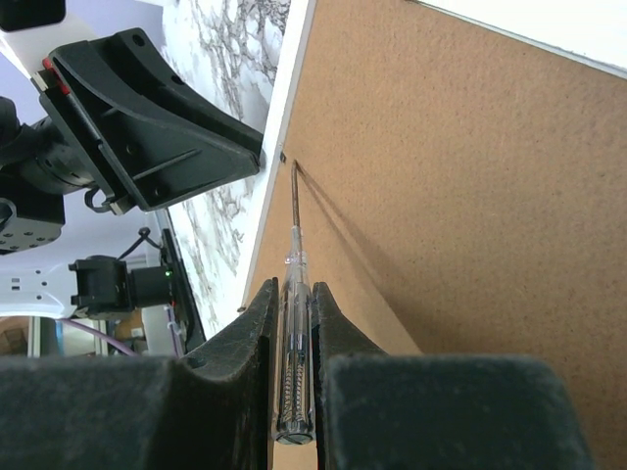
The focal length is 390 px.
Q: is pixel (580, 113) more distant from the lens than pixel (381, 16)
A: No.
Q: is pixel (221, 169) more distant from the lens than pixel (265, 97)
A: No.
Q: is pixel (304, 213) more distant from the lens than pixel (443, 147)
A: Yes.
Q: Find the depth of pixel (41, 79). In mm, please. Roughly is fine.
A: 208
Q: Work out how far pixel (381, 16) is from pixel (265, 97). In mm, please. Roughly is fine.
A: 149
